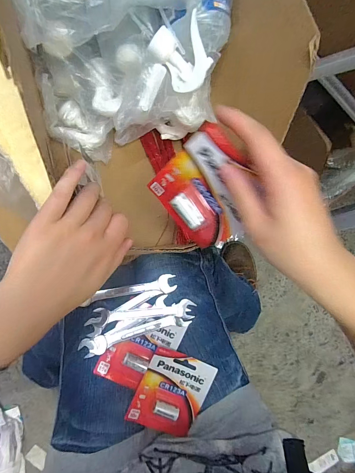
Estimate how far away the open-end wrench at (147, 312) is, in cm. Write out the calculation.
Edge pixels: (89, 319), (191, 310)
True span across the line of sight ~ 14.1 cm
Apparent span = sqrt((191 - 89)**2 + (319 - 310)**2) = 102 px
Focal length ~ 280 px
Depth = focal length * true span / apparent span = 280 * 14.1 / 102 = 38.7 cm
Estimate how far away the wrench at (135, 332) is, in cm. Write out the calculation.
Edge pixels: (86, 348), (191, 320)
True span across the line of sight ~ 15.0 cm
Apparent span = sqrt((191 - 86)**2 + (348 - 320)**2) = 109 px
Depth = focal length * true span / apparent span = 280 * 15.0 / 109 = 38.5 cm
